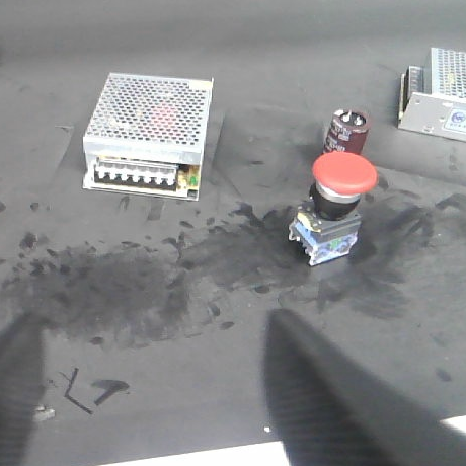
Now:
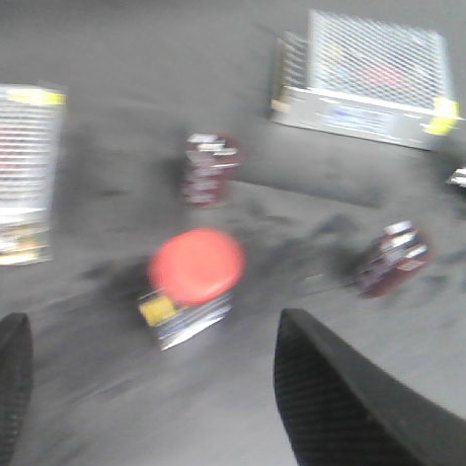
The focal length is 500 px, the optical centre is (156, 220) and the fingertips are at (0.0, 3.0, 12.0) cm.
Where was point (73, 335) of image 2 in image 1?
[228, 249]
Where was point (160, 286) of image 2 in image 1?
[318, 182]
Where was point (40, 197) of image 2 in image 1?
[198, 143]
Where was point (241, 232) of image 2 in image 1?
[370, 197]
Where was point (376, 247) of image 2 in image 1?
out of view
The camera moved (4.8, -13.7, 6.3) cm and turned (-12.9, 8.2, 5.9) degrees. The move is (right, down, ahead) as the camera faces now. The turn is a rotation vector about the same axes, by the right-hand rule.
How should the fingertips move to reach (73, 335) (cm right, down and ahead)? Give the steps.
Match in image 1: (228, 249)
Lens distortion: small
Corrected for the turn = (228, 249) rotated by (12.9, -8.2, -5.9) degrees = (153, 132)
Parallax in y = 132 − 335 = -203 px
Pixels from centre = 132 − 220 = -88 px
Depth = (focal length × move down − pixels from centre × move ahead) / parallax = (500 × (-13.7) − (-88) × 6.3) / (-203) = (-6850 − (-554.4)) / (-203) = -6295.6 / (-203) = 31.0 cm
Right of the camera = (x − centre x) × depth / focal length = (73 − 156) × 31.0 / 500 = -5.1 cm
Down from the camera = (y − centre y) × depth / focal length = (335 − 220) × 31.0 / 500 = 7.1 cm
Offset = (right, down, depth) − fingertips = (-5.1, 7.1, 31.0) − (0.0, 3.0, 12.0) = (-5.1, 4.1, 19.0) cm
Between the fingers? no
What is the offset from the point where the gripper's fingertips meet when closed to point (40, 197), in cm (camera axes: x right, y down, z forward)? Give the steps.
Match in image 1: (198, 143)
Lens distortion: small
Corrected for the turn = (198, 143) rotated by (12.9, -8.2, -5.9) degrees = (112, 21)
Parallax in y = 21 − 197 = -176 px
Pixels from centre = 21 − 220 = -199 px
Depth = (focal length × move down − pixels from centre × move ahead) / parallax = (500 × (-13.7) − (-199) × 6.3) / (-176) = (-6850 − (-1253.7)) / (-176) = -5596.3 / (-176) = 31.8 cm
Right of the camera = (x − centre x) × depth / focal length = (40 − 156) × 31.8 / 500 = -7.4 cm
Down from the camera = (y − centre y) × depth / focal length = (197 − 220) × 31.8 / 500 = -1.5 cm
Offset = (right, down, depth) − fingertips = (-7.4, -1.5, 31.8) − (0.0, 3.0, 12.0) = (-7.4, -4.5, 19.8) cm
Between the fingers? no
